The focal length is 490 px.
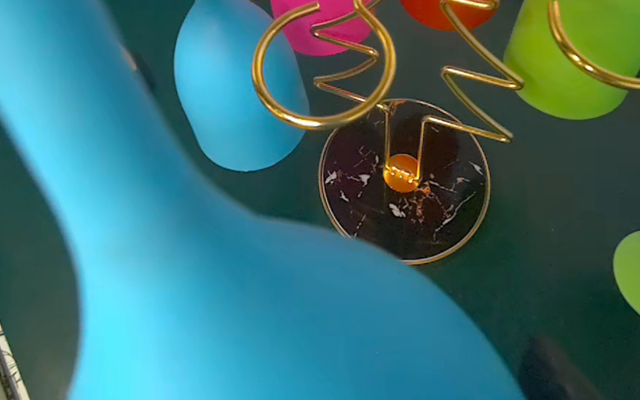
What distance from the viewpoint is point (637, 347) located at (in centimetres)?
40.9

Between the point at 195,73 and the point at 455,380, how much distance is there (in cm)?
24.1

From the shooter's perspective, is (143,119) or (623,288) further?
(623,288)

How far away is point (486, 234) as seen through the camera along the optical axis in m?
0.450

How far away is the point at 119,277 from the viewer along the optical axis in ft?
0.211

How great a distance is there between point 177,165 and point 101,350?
2.4cm

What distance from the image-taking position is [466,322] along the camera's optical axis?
8.6 centimetres

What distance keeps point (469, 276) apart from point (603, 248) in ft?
0.381

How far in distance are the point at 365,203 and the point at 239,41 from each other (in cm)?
22.1

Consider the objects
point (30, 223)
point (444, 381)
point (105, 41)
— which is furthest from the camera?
point (30, 223)

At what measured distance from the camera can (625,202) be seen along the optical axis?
44.8 centimetres

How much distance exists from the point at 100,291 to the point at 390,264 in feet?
0.143

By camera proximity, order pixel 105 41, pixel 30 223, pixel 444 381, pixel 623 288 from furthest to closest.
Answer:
pixel 30 223 → pixel 623 288 → pixel 444 381 → pixel 105 41

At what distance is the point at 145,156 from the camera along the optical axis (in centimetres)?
6.0

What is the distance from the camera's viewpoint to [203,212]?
0.067 metres

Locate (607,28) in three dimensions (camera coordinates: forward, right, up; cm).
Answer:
(26.4, 16.3, 9.1)

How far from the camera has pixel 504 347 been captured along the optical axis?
0.416 m

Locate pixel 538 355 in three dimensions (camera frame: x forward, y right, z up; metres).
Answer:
(0.097, 0.040, -0.025)

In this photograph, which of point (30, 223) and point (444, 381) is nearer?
point (444, 381)

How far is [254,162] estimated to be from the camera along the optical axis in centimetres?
32.7

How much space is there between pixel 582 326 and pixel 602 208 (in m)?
0.100

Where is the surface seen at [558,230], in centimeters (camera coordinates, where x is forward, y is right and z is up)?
(44.6, 20.9, -2.1)
